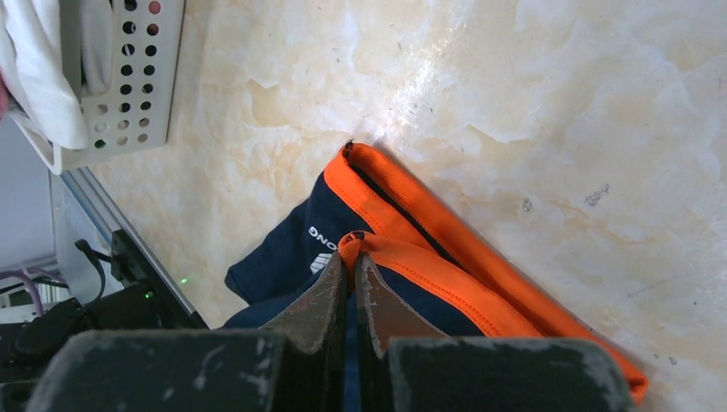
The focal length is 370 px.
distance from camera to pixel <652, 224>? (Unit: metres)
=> ~0.132 m.
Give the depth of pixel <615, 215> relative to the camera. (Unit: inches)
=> ~5.4 in.
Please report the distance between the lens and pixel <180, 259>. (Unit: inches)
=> ~14.4 in.
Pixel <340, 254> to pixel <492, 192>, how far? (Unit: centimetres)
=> ~7.3 cm.
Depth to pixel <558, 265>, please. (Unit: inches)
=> ~6.1 in.
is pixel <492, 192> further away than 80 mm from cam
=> Yes.
